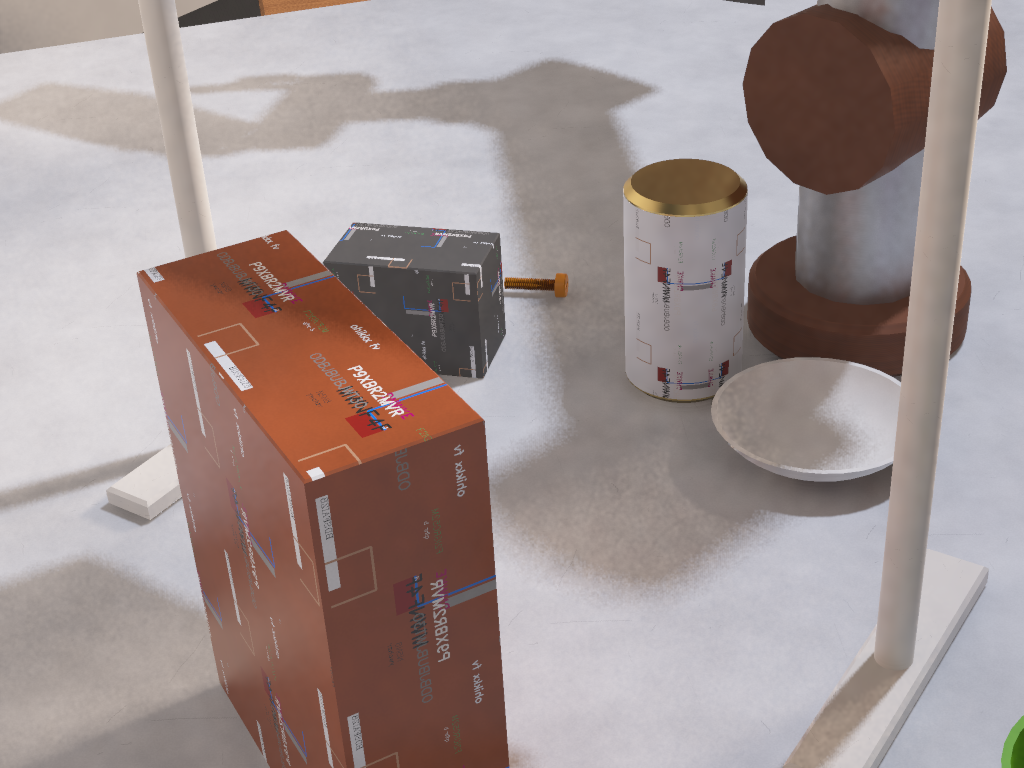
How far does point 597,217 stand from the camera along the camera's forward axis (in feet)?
3.487

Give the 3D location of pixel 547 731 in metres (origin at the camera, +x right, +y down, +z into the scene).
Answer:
(0.015, 0.147, 0.652)

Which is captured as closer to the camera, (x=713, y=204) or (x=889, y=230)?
(x=713, y=204)

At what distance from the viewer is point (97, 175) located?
1166mm

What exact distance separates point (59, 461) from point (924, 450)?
476mm

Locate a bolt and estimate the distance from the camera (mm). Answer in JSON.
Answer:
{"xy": [540, 284], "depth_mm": 966}

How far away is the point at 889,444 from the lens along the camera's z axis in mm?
804

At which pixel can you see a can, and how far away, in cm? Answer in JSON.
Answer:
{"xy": [684, 278], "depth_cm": 81.4}

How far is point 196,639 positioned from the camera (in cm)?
71.3

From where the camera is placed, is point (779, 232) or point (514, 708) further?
point (779, 232)

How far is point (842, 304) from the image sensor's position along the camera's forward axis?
87.5 cm

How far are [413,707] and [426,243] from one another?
1.358ft

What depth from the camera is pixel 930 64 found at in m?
0.792

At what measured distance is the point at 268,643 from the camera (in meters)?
0.569

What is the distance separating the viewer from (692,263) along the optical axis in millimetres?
809

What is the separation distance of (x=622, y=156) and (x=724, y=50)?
23.4 centimetres

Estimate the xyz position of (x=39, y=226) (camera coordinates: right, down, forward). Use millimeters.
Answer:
(-336, -112, 1095)

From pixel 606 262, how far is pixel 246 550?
19.64 inches

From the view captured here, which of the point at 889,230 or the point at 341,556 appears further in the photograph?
the point at 889,230
